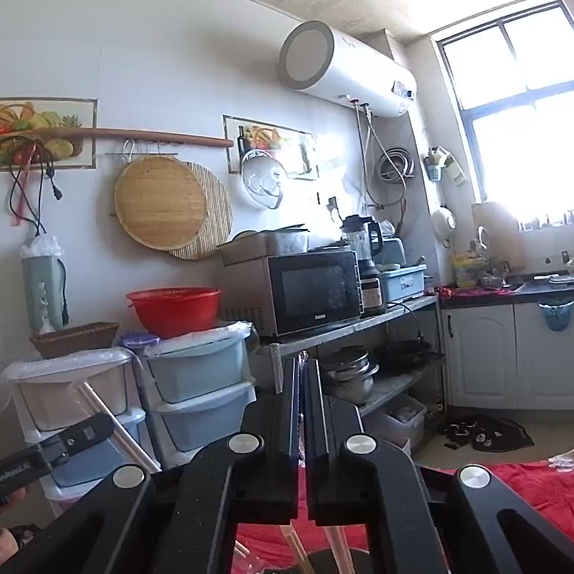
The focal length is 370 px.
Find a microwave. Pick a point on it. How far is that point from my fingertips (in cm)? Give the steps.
Where the fingertips would meet: pixel (303, 382), depth: about 12.9 cm
Microwave: pixel (291, 293), depth: about 121.3 cm
Ahead = object depth - fingertip depth = 121.3 - 12.9 = 108.4 cm
Right of the fingertips: about -2.9 cm
Down from the fingertips: about 0.5 cm
Total distance = sqrt(ahead^2 + right^2 + down^2) = sqrt(108.4^2 + (-2.9)^2 + 0.5^2) = 108.4 cm
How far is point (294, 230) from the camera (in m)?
1.261
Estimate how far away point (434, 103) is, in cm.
235.5
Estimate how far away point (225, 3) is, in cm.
160.1
